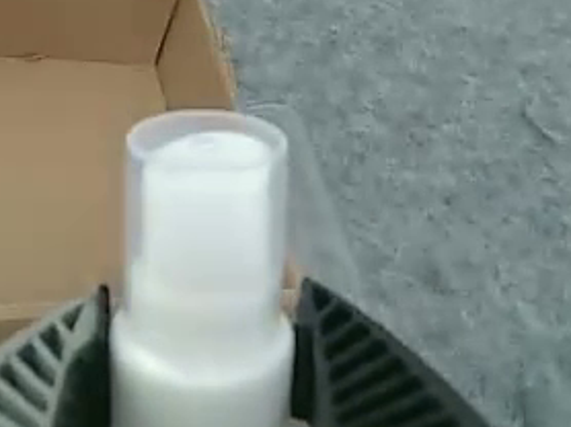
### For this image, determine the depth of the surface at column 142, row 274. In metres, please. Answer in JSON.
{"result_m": 0.117}

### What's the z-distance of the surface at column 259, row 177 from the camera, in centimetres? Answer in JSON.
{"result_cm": 11.5}

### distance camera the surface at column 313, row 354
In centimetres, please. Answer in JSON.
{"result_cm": 11.5}

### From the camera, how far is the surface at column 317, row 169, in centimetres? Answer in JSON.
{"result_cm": 44.8}

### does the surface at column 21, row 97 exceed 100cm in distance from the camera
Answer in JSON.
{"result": false}

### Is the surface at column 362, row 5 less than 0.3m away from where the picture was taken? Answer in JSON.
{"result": false}

